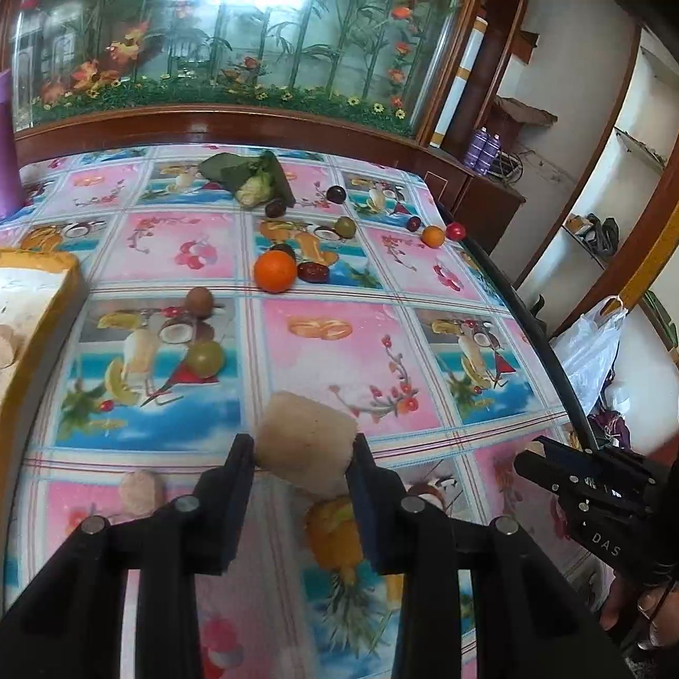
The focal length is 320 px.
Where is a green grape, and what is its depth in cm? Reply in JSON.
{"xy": [207, 356], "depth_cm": 19.3}
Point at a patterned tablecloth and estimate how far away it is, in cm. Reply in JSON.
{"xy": [346, 346], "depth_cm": 24.9}
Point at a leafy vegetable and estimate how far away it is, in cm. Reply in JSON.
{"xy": [251, 178], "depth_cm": 33.2}
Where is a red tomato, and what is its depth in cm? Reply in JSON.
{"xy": [455, 231], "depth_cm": 42.2}
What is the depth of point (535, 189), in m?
1.08
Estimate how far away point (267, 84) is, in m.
0.87
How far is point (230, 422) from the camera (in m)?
0.19
